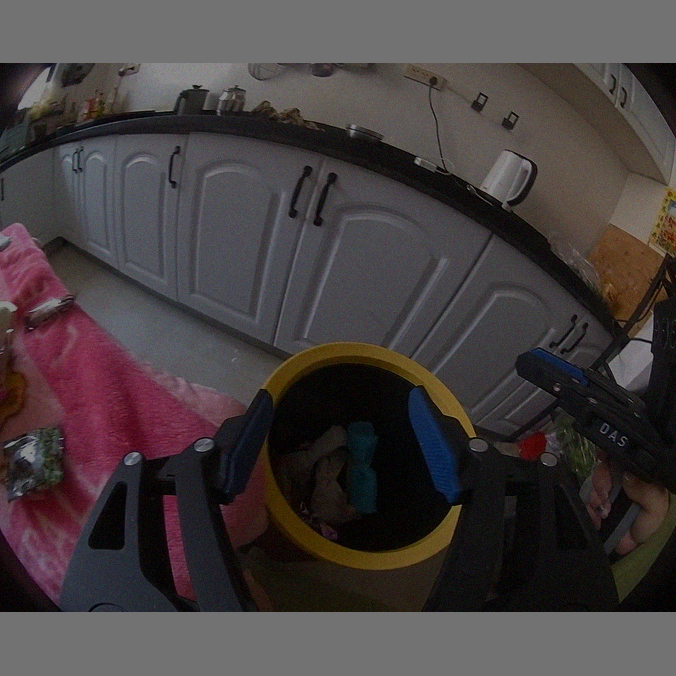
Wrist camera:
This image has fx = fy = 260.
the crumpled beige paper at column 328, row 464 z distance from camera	16.2 inches
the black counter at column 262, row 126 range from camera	16.3 inches
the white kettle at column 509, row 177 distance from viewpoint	24.6 inches
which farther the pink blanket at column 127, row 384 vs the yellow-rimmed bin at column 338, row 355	the yellow-rimmed bin
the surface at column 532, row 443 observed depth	26.7 inches
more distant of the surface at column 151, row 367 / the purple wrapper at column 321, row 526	the purple wrapper at column 321, row 526
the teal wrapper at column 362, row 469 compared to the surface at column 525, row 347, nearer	the teal wrapper at column 362, row 469
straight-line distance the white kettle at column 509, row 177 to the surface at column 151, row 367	40.6 inches
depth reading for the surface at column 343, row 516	12.9 inches
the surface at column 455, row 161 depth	31.1 inches
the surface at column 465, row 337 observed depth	25.1 inches
